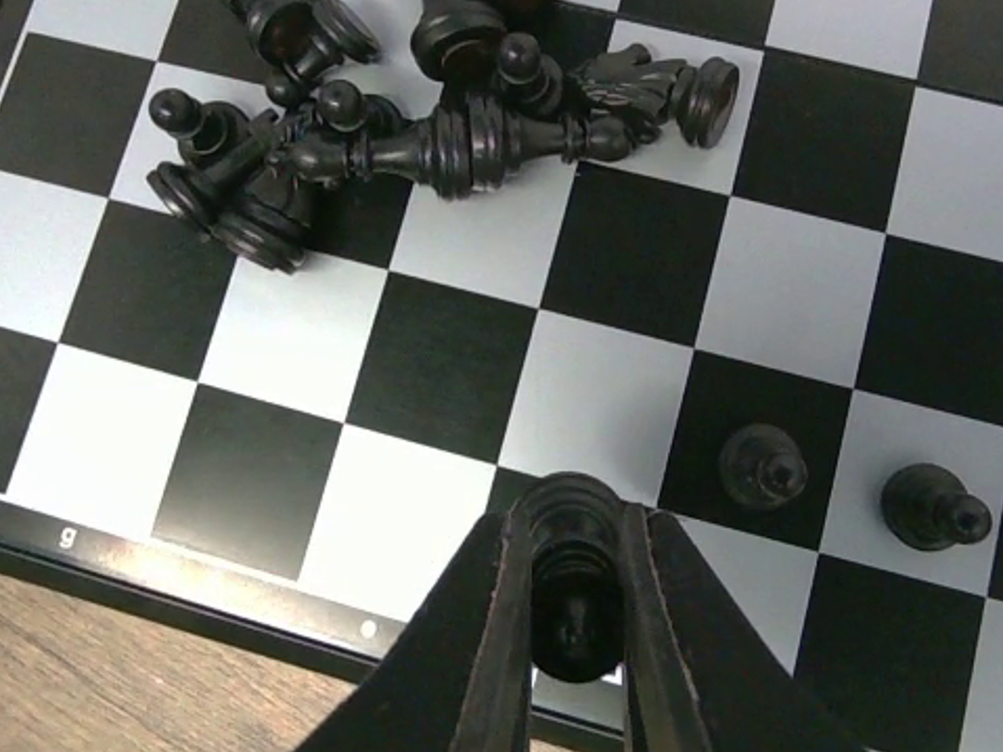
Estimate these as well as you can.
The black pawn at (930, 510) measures 1.4 centimetres across.
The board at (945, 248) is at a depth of 16.1 centimetres.
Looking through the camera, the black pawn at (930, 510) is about 14.2 centimetres away.
